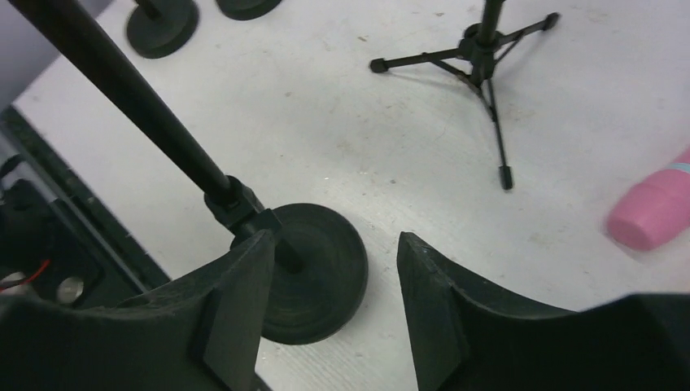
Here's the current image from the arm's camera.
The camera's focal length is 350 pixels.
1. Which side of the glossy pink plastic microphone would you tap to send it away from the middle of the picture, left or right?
left
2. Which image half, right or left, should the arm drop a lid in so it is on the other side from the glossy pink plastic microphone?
left
